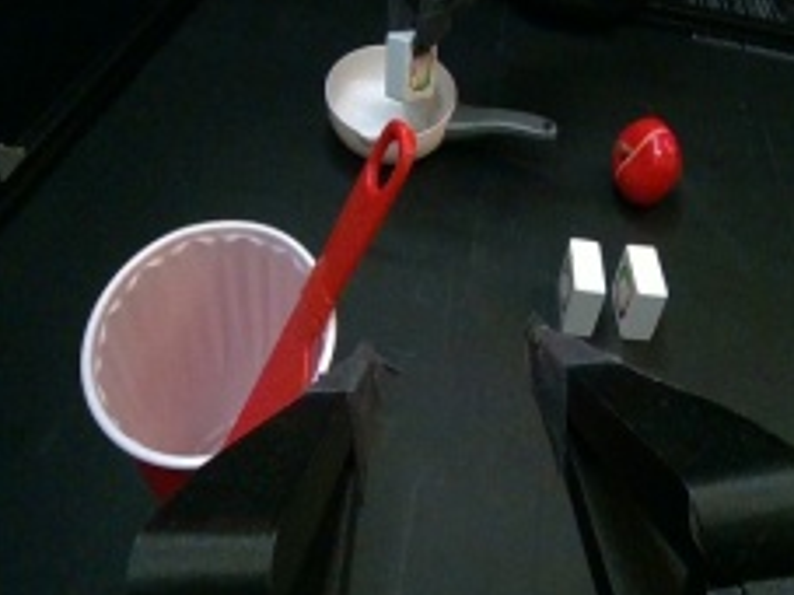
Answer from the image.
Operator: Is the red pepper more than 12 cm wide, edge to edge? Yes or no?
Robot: no
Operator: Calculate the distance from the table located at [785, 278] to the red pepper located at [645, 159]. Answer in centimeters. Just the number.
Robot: 13.7
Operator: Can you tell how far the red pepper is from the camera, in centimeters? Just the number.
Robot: 45.6
